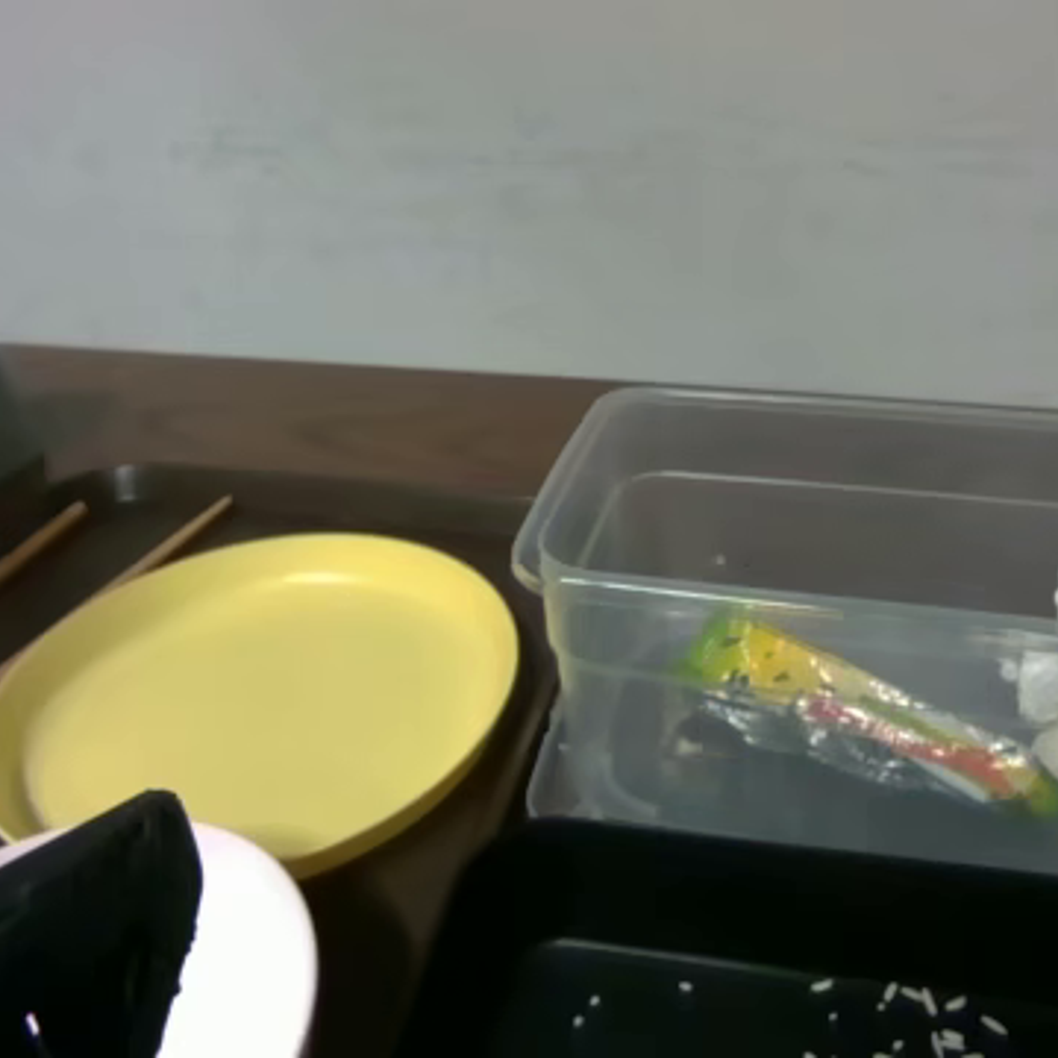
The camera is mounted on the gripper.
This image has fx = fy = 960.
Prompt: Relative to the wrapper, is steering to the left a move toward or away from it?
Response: away from

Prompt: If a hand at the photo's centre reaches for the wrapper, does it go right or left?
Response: right

